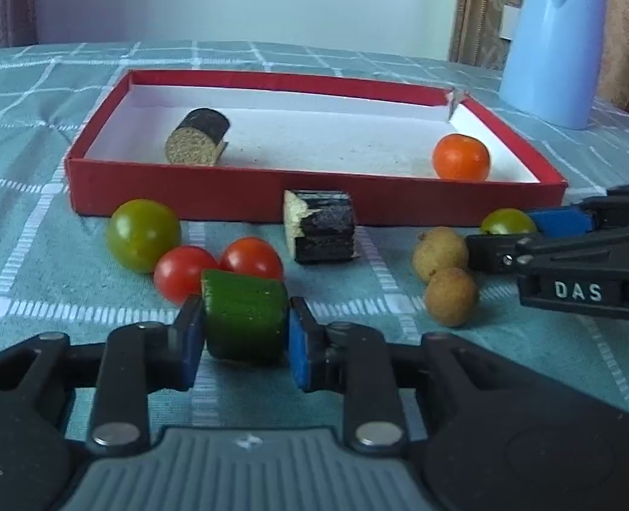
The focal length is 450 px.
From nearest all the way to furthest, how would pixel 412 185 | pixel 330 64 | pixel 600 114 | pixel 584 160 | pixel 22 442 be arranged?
pixel 22 442, pixel 412 185, pixel 584 160, pixel 330 64, pixel 600 114

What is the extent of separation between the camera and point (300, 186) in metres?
0.225

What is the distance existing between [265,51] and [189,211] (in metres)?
0.466

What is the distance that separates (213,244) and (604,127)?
659mm

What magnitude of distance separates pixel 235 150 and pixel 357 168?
88 mm

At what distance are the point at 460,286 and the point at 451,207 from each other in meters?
0.080

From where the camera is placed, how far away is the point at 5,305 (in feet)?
0.512

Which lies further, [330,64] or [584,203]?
[330,64]

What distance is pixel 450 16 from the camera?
1.041 metres

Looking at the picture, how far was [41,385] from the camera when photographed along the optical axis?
0.069m

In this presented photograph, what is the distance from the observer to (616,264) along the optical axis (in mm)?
130

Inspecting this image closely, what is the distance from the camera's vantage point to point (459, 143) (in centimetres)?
30.0

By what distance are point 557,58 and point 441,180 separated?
42.6cm

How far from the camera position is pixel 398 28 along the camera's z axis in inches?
42.47

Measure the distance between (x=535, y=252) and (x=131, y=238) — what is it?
0.170 metres

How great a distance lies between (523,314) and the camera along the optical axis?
0.207 metres

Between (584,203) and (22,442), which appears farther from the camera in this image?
(584,203)

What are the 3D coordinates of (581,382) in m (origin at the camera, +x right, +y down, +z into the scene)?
(0.121, 0.060, 0.170)

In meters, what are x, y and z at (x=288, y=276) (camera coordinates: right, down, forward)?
(-0.012, 0.010, 0.210)

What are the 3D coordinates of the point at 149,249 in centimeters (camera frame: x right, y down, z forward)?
(-6.9, -0.2, 18.0)

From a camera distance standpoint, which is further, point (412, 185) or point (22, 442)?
point (412, 185)

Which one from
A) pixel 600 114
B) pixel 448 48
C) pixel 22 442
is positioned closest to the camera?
pixel 22 442

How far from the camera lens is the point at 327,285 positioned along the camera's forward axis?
0.209 meters
